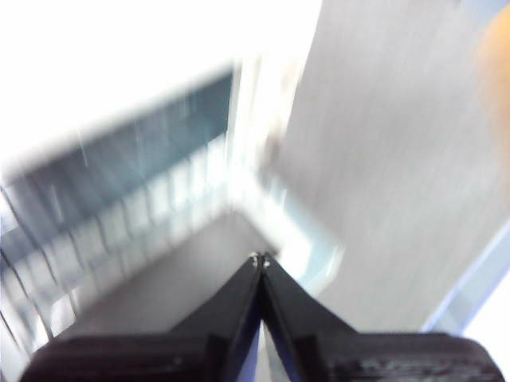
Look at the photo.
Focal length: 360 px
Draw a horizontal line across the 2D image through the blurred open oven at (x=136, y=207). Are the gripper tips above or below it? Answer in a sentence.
In the 2D image, the gripper tips are below the blurred open oven at (x=136, y=207).
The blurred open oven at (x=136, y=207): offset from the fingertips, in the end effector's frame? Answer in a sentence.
The gripper should go 12.0 cm to the left, 6.4 cm down and 21.2 cm forward.
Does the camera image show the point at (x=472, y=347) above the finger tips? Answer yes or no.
No.
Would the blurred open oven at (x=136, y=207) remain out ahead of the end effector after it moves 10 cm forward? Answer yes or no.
yes
